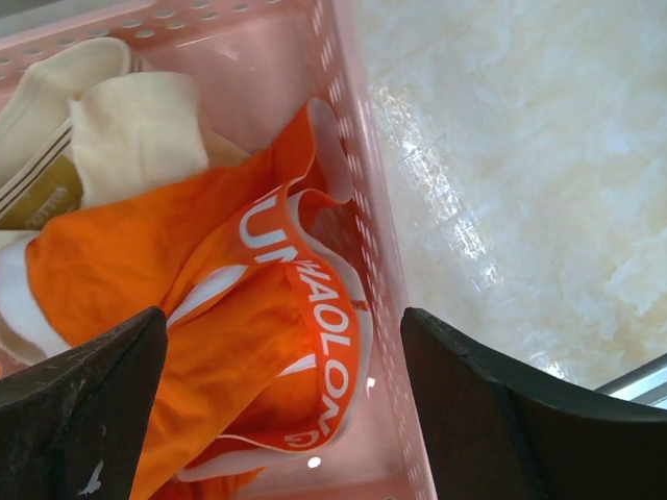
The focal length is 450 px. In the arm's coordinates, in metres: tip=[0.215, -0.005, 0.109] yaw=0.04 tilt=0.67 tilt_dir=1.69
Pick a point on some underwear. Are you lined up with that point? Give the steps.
Underwear: pixel (241, 302)
Where the gripper would land if lowered vertically: (295, 277)
Offset right in the picture ≈ -0.023 m
Offset up in the picture ≈ -0.011 m
Picture right, in the arm's axes = (cos(yaw), sin(yaw)) = (cos(0.04), sin(0.04)) = (0.999, 0.040)
Picture up, in the arm's axes = (-sin(yaw), cos(yaw)) = (-0.040, 0.999)
Move = offset right × picture right + offset up × picture up = -0.023 × (0.999, 0.040) + (-0.011) × (-0.040, 0.999) = (-0.023, -0.012) m
Target = tip + move = (0.215, -0.005) + (-0.023, -0.012) = (0.192, -0.017) m
Length of the move = √((-0.023)² + (-0.012)²) = 0.026 m
Lined up (within 0.02 m)? 0.026 ≥ 0.02, so no
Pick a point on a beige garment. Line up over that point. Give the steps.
Beige garment: pixel (106, 135)
Where the gripper would land if lowered vertically: (295, 277)
Offset right in the picture ≈ -0.080 m
Offset up in the picture ≈ 0.060 m
Picture right, in the arm's axes = (cos(yaw), sin(yaw)) = (cos(0.04), sin(0.04)) = (0.999, 0.040)
Picture up, in the arm's axes = (-sin(yaw), cos(yaw)) = (-0.040, 0.999)
Move = offset right × picture right + offset up × picture up = -0.080 × (0.999, 0.040) + 0.060 × (-0.040, 0.999) = (-0.082, 0.057) m
Target = tip + move = (0.215, -0.005) + (-0.082, 0.057) = (0.133, 0.052) m
Length of the move = √((-0.082)² + 0.057²) = 0.100 m
Lined up already (within 0.02 m)? 0.100 ≥ 0.02, so no
